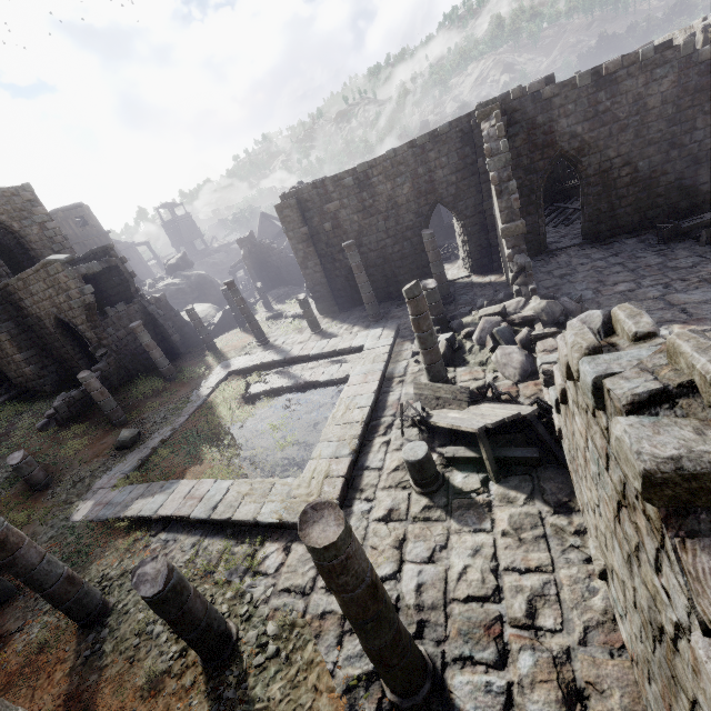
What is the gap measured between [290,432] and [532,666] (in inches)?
342

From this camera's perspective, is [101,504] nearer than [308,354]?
Yes

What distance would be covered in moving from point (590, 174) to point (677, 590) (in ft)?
57.4

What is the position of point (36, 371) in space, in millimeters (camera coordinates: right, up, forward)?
(-17351, -875, 19312)

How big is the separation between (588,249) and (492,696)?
16705 millimetres

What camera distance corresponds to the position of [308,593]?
6594 millimetres

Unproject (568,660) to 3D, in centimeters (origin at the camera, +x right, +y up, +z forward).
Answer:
(271, -389, 454)

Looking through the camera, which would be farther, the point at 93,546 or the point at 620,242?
the point at 620,242

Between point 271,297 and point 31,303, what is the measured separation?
588 inches

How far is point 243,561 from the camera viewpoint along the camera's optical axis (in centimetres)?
768

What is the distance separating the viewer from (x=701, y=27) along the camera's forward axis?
49.3ft

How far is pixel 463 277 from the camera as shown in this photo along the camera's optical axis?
1833 centimetres

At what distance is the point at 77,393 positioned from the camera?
1639 centimetres

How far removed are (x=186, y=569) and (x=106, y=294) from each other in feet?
61.9

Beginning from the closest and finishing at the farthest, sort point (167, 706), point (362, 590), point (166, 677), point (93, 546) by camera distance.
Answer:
point (362, 590), point (167, 706), point (166, 677), point (93, 546)

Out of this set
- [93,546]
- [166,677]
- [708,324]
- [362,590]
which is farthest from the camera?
[93,546]

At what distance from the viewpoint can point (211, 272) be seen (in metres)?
51.2

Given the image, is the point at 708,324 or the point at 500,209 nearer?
the point at 708,324

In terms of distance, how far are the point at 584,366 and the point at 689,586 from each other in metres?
1.69

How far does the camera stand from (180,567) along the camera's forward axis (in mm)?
8094

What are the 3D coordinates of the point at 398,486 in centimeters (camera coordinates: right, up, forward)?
(97, -295, 804)

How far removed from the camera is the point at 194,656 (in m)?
6.20

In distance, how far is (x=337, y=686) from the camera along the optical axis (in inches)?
205
